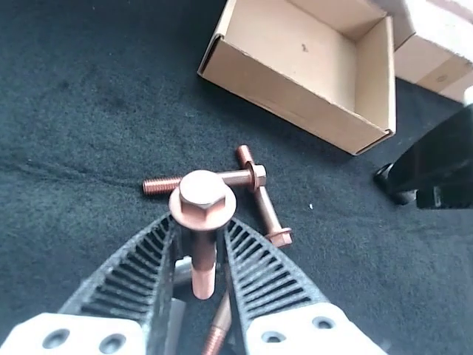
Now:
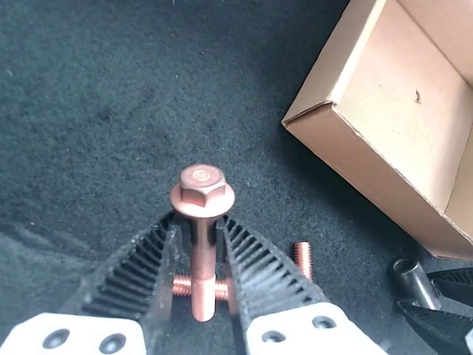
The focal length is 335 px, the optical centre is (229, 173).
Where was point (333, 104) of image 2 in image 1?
[221, 36]
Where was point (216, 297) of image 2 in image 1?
hidden
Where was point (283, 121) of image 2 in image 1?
[198, 71]
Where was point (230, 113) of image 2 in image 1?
[158, 72]
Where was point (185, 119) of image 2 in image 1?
[125, 80]
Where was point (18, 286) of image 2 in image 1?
[30, 203]
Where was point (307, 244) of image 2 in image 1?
[246, 146]
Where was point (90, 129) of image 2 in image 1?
[55, 94]
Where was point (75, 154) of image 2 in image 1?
[49, 112]
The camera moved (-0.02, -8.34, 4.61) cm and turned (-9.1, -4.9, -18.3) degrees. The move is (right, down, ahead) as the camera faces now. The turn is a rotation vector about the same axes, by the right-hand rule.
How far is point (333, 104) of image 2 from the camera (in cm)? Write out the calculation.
Same point in image 1: (221, 36)
Lens distortion: small
Corrected for the turn = (221, 36) rotated by (9.1, 4.9, 18.3) degrees = (306, -22)
Shift in y = -22 - 104 = -126 px
Pixels from centre = -22 - 173 = -195 px
Depth = (focal length * move down - pixels from centre * move ahead) / shift = (335 * (-8.34) - (-195) * 4.61) / (-126) = (-2793.9 - (-898.95)) / (-126) = -1894.95 / (-126) = 15.0 cm
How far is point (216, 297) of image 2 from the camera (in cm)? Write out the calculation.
Same point in image 1: hidden, so can't triangulate
Depth ~ 15.4 cm
